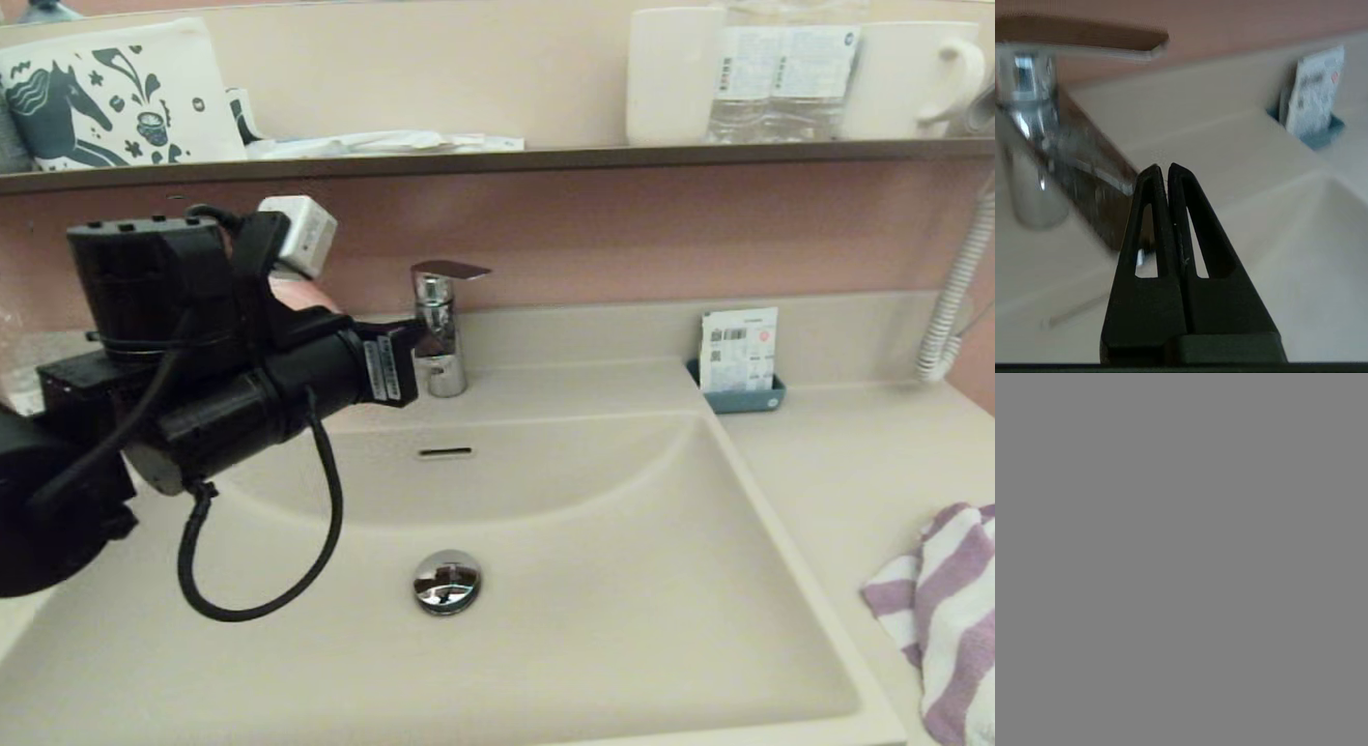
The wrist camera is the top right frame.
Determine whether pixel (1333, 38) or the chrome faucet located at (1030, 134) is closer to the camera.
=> the chrome faucet located at (1030, 134)
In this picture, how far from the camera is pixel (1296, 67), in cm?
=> approximately 42.7 cm
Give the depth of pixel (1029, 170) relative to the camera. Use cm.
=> approximately 22.5 cm
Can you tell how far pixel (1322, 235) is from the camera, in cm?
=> approximately 38.3 cm
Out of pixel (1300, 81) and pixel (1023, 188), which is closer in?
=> pixel (1023, 188)
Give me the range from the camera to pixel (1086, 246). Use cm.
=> approximately 26.2 cm
